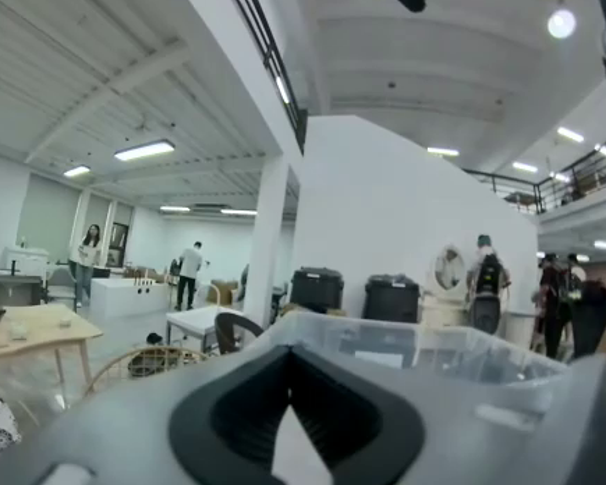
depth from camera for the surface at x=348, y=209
3.1 m
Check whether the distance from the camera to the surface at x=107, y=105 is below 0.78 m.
no
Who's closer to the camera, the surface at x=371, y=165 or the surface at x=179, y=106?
the surface at x=179, y=106
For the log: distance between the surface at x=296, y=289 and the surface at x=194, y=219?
4.8 m
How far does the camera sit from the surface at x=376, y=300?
2.2 m
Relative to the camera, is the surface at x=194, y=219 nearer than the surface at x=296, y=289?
no
